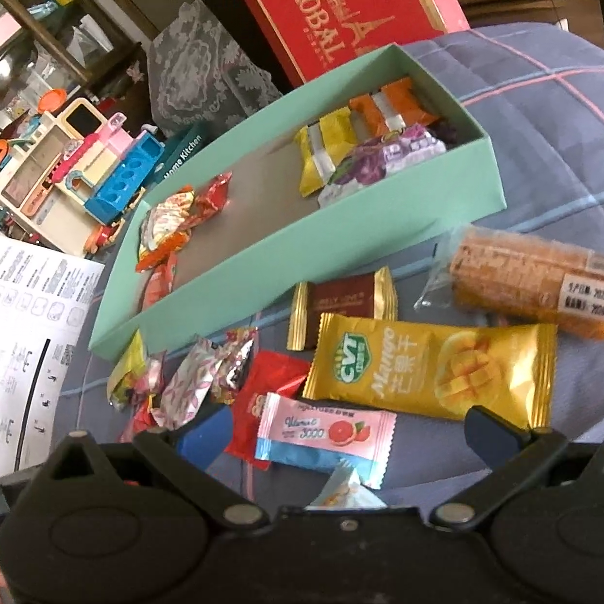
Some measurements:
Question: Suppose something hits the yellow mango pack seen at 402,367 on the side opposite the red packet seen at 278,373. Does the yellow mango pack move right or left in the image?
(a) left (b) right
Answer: a

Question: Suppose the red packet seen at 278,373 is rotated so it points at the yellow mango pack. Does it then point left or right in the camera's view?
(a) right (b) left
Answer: a

